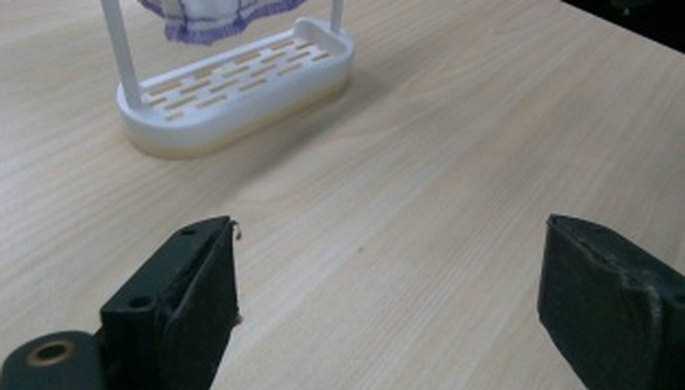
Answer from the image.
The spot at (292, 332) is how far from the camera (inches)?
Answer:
~8.4 inches
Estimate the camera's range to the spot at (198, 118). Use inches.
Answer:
~10.5 inches
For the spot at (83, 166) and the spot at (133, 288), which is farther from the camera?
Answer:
the spot at (83, 166)
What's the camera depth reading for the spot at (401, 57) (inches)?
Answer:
~15.3 inches
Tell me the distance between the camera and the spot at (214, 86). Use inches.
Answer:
~12.3 inches
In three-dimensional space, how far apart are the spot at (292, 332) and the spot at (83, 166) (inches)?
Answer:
~6.1 inches
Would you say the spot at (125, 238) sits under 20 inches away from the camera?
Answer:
yes
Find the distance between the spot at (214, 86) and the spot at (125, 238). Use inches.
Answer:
~4.8 inches
